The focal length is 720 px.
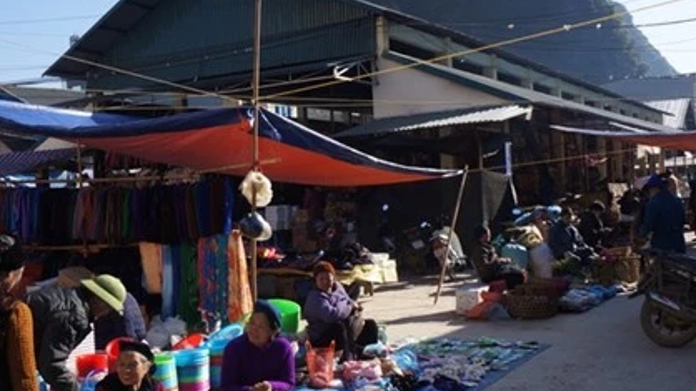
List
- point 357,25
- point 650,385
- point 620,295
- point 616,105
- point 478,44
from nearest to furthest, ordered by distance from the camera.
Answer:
point 650,385, point 620,295, point 357,25, point 478,44, point 616,105

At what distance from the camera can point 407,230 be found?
41.0 ft

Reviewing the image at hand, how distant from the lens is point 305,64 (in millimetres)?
15831

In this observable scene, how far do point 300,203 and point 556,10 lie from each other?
3932 cm

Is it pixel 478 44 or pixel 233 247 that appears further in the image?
pixel 478 44

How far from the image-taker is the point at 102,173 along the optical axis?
979 cm

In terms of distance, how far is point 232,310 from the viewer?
661cm

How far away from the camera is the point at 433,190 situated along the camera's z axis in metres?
12.3

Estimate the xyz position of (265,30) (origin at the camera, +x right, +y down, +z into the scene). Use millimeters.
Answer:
(-1903, -3798, 16898)

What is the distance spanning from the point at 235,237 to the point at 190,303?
0.81m

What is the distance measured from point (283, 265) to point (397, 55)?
634 cm

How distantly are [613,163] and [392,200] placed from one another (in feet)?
27.0

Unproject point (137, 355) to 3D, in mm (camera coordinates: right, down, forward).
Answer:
(-1033, 784, 3525)

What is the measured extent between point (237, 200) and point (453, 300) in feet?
12.6

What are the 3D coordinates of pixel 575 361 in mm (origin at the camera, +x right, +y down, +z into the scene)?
(1968, 1442, 6208)

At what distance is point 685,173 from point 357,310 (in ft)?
68.3

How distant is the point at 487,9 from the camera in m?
45.0

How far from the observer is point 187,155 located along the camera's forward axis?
7577 millimetres

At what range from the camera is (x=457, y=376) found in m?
5.76

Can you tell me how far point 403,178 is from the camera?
30.0 ft

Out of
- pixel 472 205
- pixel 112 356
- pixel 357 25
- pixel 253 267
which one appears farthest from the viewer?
pixel 357 25

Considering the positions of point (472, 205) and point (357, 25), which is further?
point (357, 25)

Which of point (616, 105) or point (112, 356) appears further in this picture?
point (616, 105)
